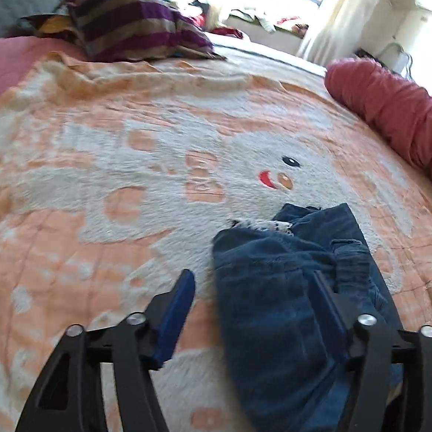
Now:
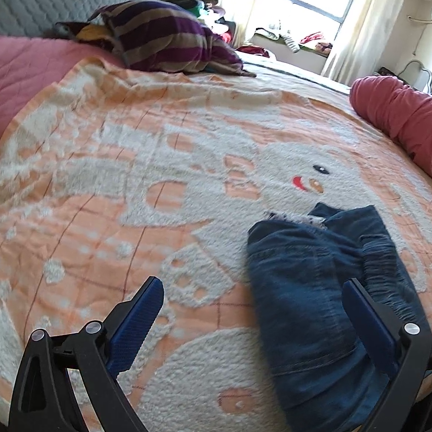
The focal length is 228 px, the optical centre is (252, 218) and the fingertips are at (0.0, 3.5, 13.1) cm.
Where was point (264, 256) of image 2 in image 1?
[228, 270]
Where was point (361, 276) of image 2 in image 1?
[332, 283]
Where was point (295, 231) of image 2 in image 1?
[261, 241]
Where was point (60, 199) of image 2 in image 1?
[21, 217]
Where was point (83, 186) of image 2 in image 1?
[42, 200]
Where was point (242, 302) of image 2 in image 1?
[205, 320]
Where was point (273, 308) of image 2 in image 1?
[238, 325]
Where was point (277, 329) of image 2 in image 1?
[243, 346]
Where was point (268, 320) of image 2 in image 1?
[233, 338]
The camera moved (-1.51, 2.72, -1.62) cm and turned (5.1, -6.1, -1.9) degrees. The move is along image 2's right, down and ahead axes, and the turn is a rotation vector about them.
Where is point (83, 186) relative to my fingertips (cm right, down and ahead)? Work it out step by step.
Same point in image 1: (42, 200)
Lens distortion: noticeable, but triangulation still works here
With the camera's turn undone = (42, 200) rotated by (-5.1, 6.1, 1.9) degrees = (84, 215)
Shift in y = 215 - 186 = 29 px
Pixels from centre = 215 - 218 = -3 px
Depth = (focal length · move down - pixels from centre · move ahead) / shift = (228 · 2.72 - (-3) · (-1.62)) / 29 = (620.16 - 4.86) / 29 = 615.3 / 29 = 21.2 cm
Right of the camera ≈ -19.9 cm
Down from the camera ≈ -3.8 cm
From the fingertips = (right, down, depth) - fingertips = (-19.9, -3.8, 21.2) - (0.0, 3.5, 13.1) = (-19.9, -7.3, 8.1) cm
Between the fingers? no
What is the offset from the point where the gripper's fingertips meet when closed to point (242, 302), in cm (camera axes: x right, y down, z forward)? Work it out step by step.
Same point in image 1: (205, 320)
Lens distortion: too large to triangulate
Estimated depth ≈ 18.3 cm
Right of the camera ≈ -0.9 cm
Down from the camera ≈ 7.1 cm
From the fingertips = (right, down, depth) - fingertips = (-0.9, 7.1, 18.3) - (0.0, 3.5, 13.1) = (-0.9, 3.6, 5.2) cm
Between the fingers? no
